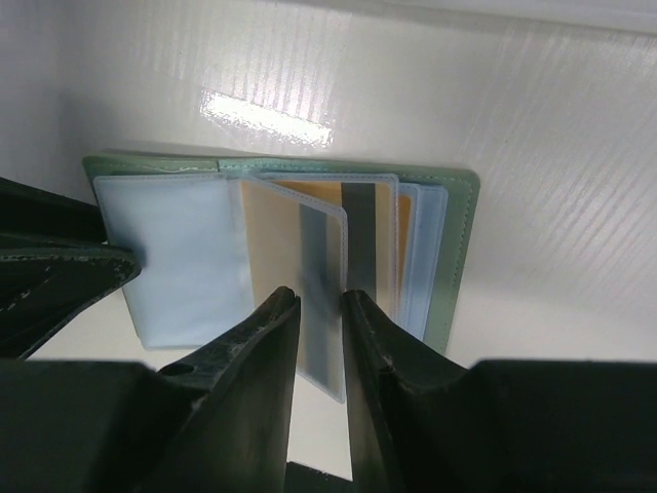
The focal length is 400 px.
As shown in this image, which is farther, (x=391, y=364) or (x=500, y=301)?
(x=500, y=301)

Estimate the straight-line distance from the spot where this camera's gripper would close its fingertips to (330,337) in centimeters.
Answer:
2.6

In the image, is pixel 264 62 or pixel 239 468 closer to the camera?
pixel 239 468

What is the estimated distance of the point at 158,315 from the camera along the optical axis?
200 millimetres

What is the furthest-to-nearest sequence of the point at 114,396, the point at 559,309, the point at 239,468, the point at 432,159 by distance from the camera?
the point at 559,309
the point at 432,159
the point at 239,468
the point at 114,396

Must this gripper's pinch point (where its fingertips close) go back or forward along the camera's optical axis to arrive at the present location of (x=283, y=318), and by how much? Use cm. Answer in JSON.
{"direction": "back", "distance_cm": 4.4}

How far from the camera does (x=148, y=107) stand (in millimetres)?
161

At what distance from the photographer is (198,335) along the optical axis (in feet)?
0.68

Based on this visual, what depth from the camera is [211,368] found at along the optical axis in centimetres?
7.3

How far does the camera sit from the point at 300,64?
0.472 feet

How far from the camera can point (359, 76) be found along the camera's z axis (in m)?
0.14

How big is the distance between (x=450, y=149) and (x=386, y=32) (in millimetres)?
47

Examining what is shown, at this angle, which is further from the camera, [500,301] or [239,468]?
[500,301]

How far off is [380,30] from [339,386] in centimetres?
14.0

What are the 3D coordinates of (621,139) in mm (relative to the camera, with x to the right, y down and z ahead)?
(103, -36, 139)

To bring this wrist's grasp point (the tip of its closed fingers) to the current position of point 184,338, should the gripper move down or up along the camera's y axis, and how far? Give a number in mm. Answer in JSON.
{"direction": "down", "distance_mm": 31}

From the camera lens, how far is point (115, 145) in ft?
0.56

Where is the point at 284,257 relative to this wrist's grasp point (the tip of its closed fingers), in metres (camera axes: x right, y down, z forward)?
(-0.014, -0.013, 0.017)

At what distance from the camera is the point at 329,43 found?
0.14m

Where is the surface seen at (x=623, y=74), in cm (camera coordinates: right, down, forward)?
(9.6, -5.5, 12.9)

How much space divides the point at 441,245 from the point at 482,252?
0.75 inches

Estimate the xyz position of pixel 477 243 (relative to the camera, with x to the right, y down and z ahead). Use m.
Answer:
(0.063, 0.000, 0.167)

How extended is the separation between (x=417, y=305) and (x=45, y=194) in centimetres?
16.2

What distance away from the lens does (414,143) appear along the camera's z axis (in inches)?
5.95

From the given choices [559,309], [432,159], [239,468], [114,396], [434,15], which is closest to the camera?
[114,396]

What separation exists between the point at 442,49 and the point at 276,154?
72mm
